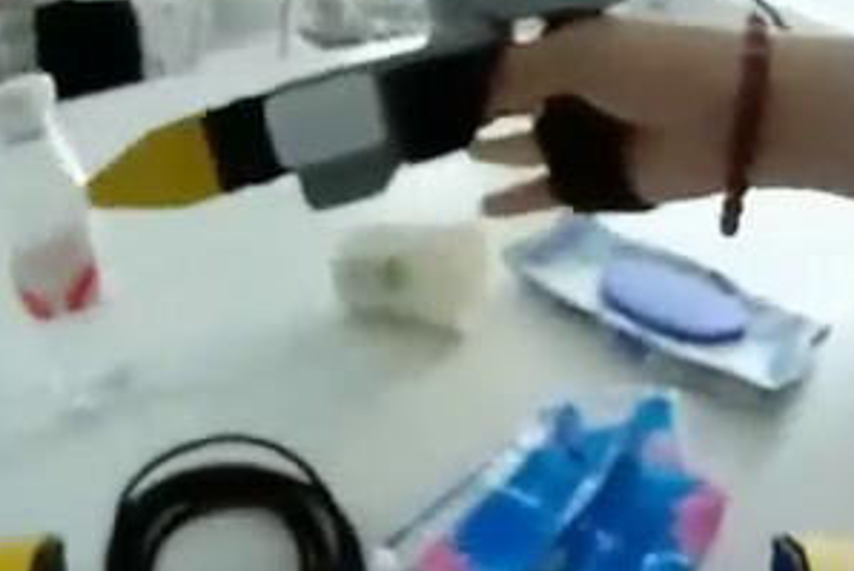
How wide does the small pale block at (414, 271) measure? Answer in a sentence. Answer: The estimated width of the small pale block at (414, 271) is 5.7 centimeters.
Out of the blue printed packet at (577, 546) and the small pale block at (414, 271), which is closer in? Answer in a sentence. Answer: Of the blue printed packet at (577, 546) and the small pale block at (414, 271), the shallower in depth is the blue printed packet.
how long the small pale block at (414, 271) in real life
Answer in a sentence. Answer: The object referred to as the small pale block at (414, 271) is roughly 8.8 centimeters long.
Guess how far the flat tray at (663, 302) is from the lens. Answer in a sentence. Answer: By my estimate, the flat tray at (663, 302) is 37.0 centimeters from the camera.
